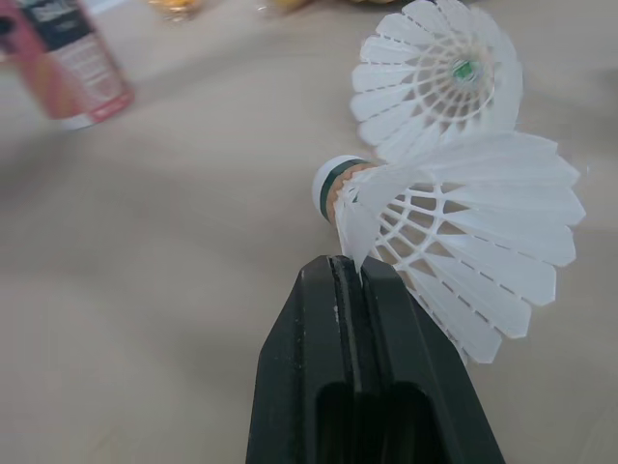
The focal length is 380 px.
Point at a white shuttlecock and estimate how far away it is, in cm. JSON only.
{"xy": [436, 79], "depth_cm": 17.3}
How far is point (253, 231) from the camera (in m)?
0.159
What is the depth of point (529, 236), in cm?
10.8
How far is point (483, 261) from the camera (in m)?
0.111
